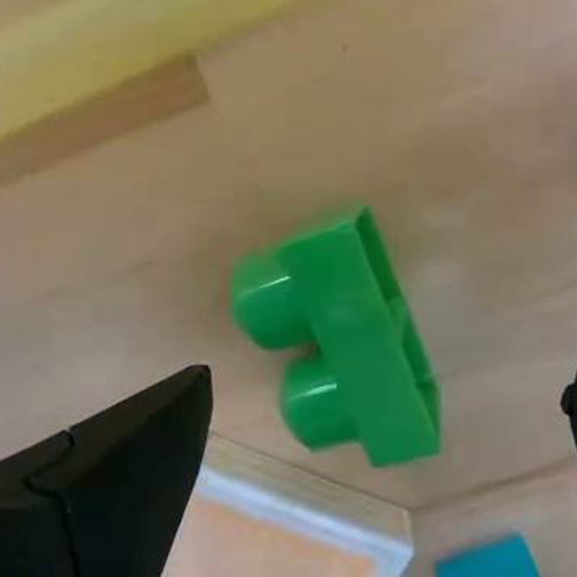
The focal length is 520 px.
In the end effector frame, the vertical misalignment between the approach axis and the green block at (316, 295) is 1.4 centimeters up.
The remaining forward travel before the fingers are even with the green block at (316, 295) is 1.5 centimeters.
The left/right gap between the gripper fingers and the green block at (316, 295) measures 1.6 centimeters left.
